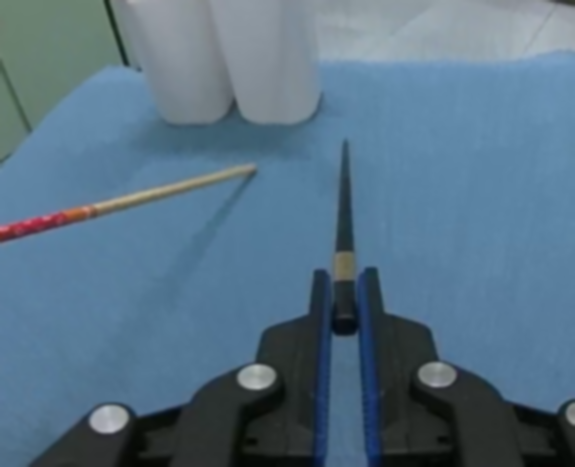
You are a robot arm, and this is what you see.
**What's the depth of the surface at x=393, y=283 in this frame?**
238 mm

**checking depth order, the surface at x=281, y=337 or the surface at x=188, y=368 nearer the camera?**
the surface at x=281, y=337

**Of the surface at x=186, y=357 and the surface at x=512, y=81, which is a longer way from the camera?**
the surface at x=512, y=81

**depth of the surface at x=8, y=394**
225 mm

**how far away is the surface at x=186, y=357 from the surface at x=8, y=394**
111 mm

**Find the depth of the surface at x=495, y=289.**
221 mm

